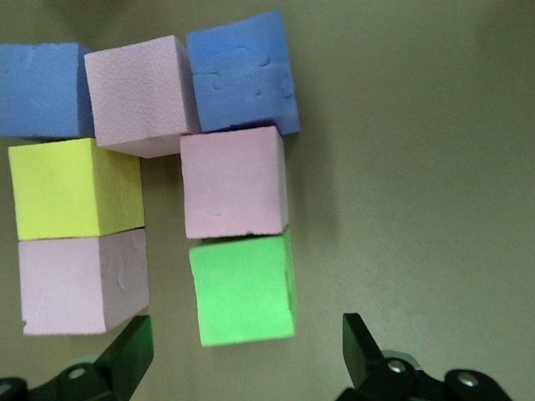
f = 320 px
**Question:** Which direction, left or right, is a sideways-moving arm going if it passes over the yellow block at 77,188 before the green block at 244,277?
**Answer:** Right.

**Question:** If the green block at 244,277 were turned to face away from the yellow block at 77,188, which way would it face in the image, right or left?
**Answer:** Right.

